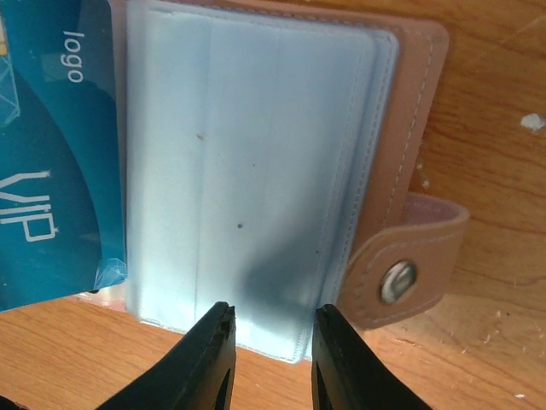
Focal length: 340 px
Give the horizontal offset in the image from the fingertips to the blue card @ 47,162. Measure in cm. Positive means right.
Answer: -5.8
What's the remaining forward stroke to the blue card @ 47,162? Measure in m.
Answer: 0.008
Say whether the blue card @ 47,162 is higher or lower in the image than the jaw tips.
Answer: higher
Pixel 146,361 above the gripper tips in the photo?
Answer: no
